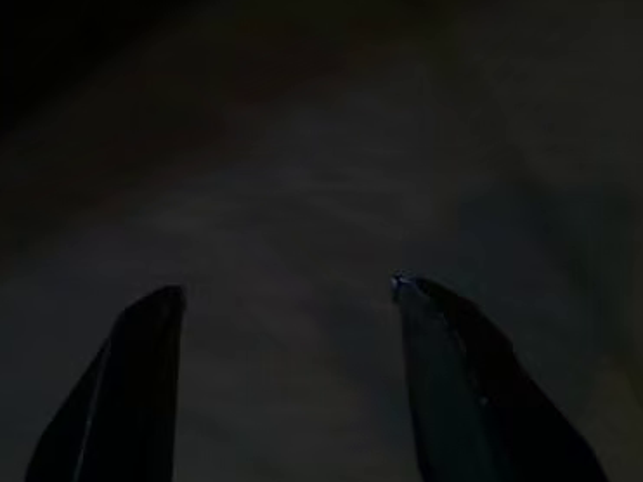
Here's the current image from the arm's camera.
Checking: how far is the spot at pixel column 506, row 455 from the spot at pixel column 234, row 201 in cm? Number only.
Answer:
18
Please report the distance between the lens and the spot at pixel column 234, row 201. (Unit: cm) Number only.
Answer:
24
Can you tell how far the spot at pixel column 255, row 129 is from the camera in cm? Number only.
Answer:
22
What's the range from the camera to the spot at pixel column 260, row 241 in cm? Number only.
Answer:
26
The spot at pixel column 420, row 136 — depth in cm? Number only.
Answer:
22
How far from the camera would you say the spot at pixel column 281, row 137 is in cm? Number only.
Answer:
22
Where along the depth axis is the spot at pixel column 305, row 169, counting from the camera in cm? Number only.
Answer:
23
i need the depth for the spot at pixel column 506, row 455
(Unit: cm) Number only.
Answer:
7
